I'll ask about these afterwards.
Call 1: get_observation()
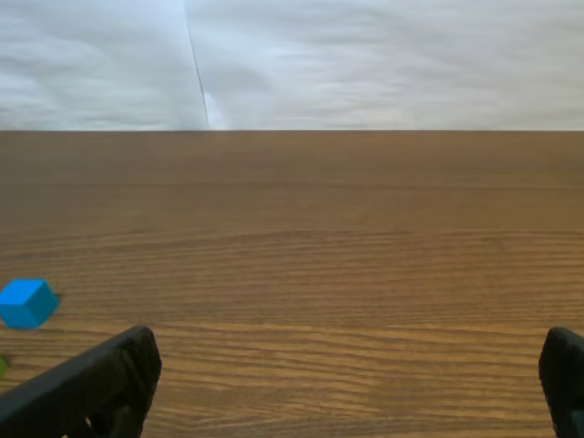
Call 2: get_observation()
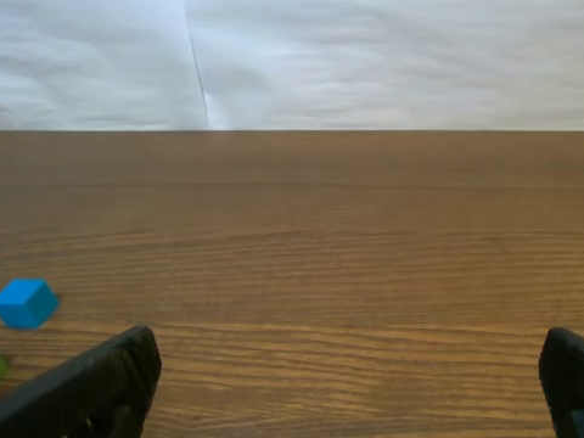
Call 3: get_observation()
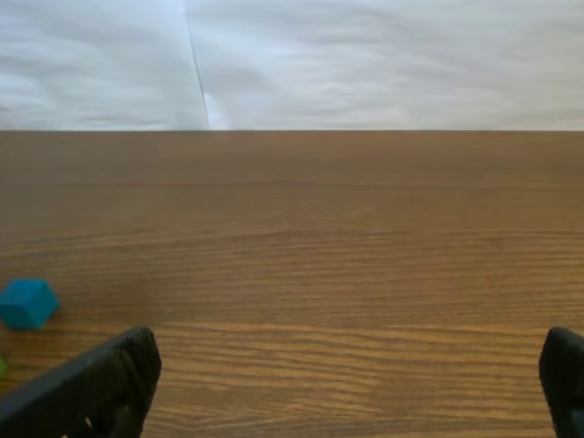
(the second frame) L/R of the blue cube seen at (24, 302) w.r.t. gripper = Left
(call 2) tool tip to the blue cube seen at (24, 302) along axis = 15 centimetres
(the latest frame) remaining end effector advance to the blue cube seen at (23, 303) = 15 centimetres
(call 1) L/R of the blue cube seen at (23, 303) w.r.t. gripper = Left
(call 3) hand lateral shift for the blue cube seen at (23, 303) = Left: 24 centimetres
